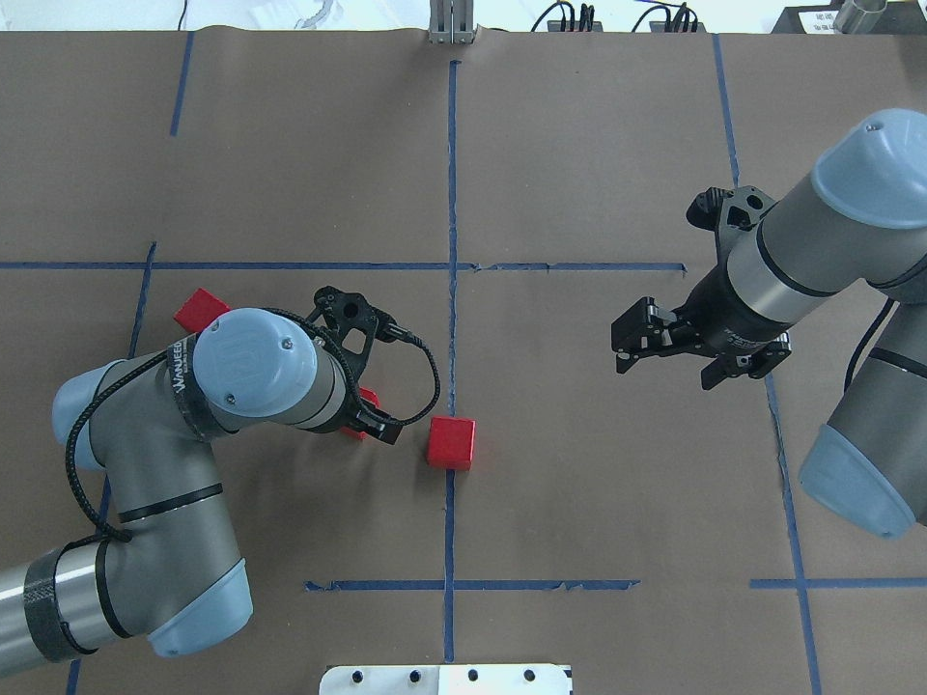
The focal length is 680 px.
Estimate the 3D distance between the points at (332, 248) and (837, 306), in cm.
67.1
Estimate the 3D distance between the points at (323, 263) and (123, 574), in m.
0.506
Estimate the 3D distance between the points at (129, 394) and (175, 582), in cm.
13.8
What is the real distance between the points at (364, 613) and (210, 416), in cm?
35.5
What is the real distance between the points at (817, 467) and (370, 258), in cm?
60.9
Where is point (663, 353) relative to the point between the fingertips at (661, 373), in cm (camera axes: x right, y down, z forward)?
-1.8, -2.0, -6.9
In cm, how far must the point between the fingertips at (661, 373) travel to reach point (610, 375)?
17.5
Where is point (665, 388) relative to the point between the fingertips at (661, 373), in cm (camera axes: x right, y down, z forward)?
5.3, 2.6, 16.6
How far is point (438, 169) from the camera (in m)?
0.948
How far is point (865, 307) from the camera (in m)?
0.882
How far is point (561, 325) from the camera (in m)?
0.868
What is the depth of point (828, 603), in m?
0.755
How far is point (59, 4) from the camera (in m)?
1.199
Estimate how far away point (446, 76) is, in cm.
101.1
